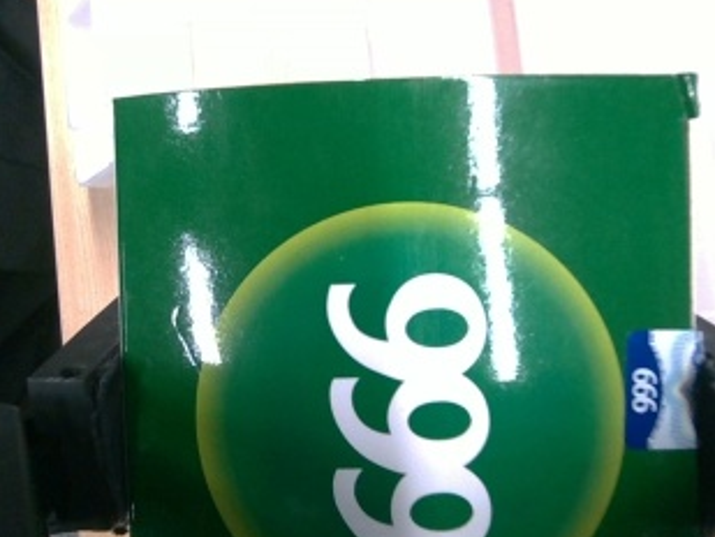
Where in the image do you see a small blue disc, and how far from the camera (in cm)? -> I can't answer that: there isn't a small blue disc in the photo.
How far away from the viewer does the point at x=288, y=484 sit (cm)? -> That's 6.8 cm.
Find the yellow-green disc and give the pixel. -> x=406, y=315
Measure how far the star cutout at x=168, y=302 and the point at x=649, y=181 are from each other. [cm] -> I can't see the star cutout here.
